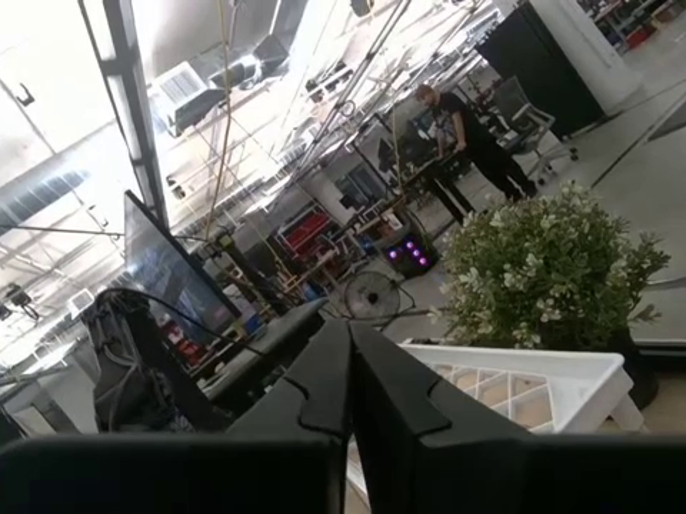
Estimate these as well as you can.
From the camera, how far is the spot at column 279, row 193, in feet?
12.8

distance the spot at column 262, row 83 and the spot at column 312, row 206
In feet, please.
3.5

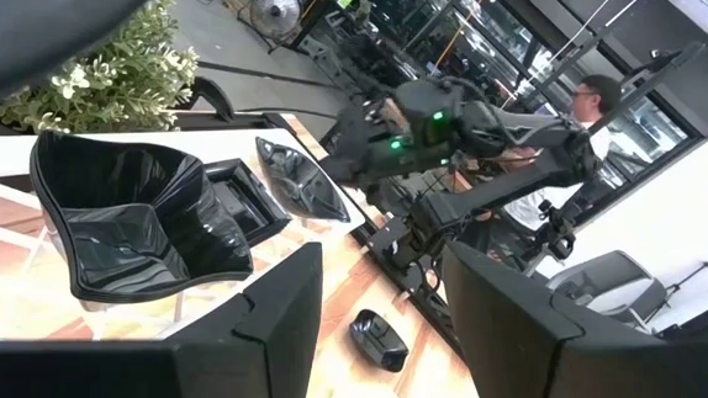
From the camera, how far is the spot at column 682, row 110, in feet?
11.2

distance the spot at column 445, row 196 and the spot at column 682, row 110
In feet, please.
12.8

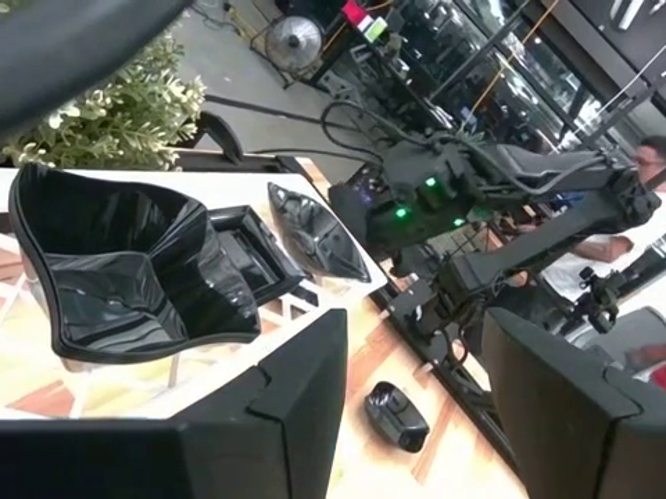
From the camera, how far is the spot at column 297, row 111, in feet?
12.5

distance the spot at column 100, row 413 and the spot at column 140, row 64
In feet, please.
0.7

